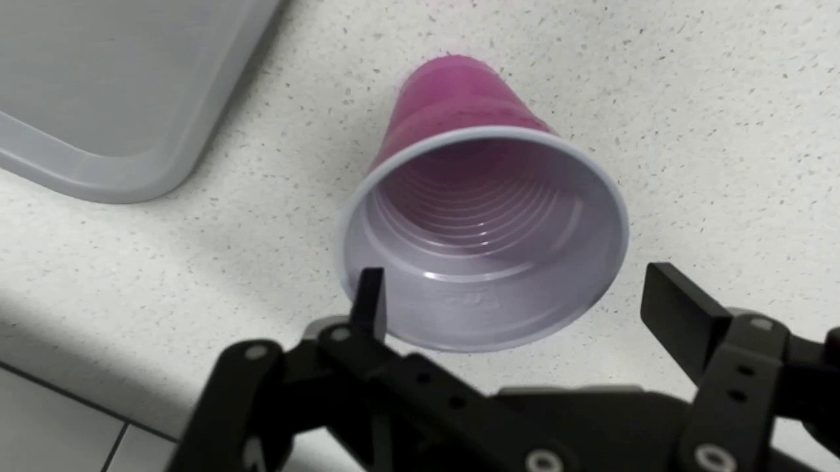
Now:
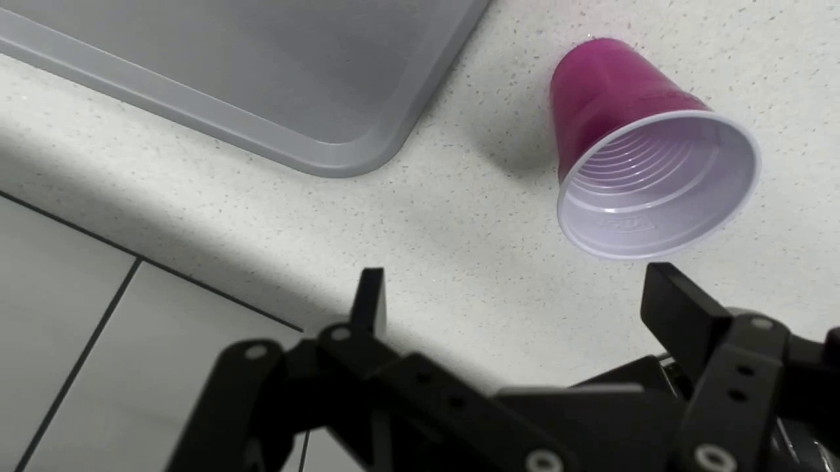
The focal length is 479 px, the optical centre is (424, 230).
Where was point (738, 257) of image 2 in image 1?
[633, 347]
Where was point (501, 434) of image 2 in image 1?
on the gripper
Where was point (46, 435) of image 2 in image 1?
out of view
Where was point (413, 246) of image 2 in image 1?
[236, 306]
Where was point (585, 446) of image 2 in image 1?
on the gripper
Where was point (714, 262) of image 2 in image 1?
[606, 351]
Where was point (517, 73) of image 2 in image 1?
[353, 89]
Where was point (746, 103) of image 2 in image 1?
[636, 162]
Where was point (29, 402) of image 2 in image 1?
out of view
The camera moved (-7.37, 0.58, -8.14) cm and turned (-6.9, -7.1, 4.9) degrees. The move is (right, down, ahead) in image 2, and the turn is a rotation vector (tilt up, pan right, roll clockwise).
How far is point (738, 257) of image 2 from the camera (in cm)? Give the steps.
Same point in image 1: (633, 347)
Lens distortion: small
With the camera's turn undone = (633, 347) rotated by (6.9, 7.1, -4.9) degrees = (710, 271)
Disparity in x = 710 - 738 = -28 px
Pixels from centre = 710 - 424 = 286 px
Depth = (focal length * move right - pixels from centre * move ahead) / disparity = (479 * (-7.37) - 286 * (-8.14)) / (-28) = (-3530.23 - (-2328.04)) / (-28) = -1202.19 / (-28) = 42.9 cm
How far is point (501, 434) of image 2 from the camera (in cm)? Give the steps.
Same point in image 1: it moves with the camera, so can't triangulate
Depth by eye: about 7.4 cm
